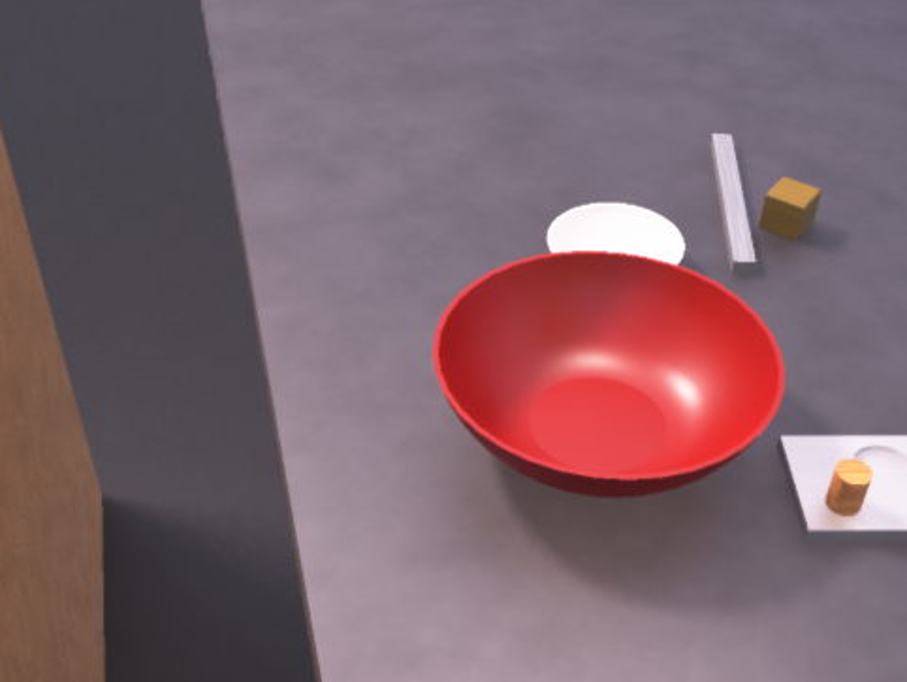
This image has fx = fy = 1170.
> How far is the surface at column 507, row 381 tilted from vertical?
55 deg.
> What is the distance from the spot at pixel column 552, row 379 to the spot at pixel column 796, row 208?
0.231 m.
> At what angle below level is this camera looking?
40 deg.
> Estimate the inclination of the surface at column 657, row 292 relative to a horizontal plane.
61 deg.
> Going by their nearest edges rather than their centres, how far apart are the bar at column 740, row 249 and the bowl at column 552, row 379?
0.098 m.
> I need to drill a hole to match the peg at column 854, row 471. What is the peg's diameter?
0.018 m.
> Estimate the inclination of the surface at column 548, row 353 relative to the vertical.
54 deg.
